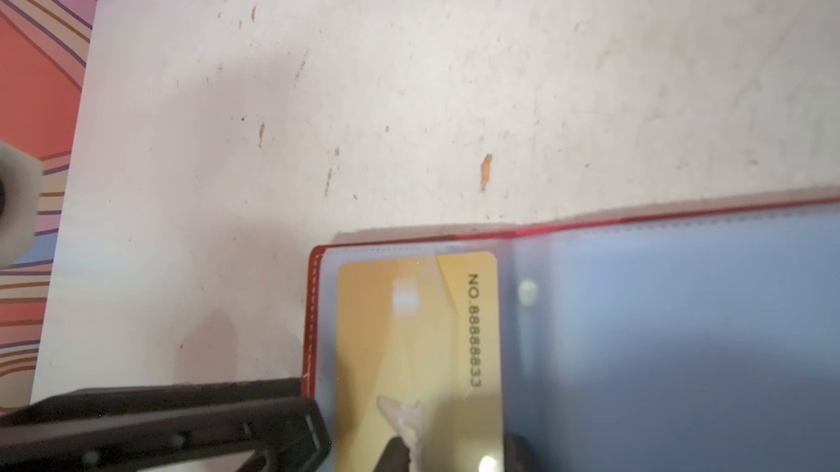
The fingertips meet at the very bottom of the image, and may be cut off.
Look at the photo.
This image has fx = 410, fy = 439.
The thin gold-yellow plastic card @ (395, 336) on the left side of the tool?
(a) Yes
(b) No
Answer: a
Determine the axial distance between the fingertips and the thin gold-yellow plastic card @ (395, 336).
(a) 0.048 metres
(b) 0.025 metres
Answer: b
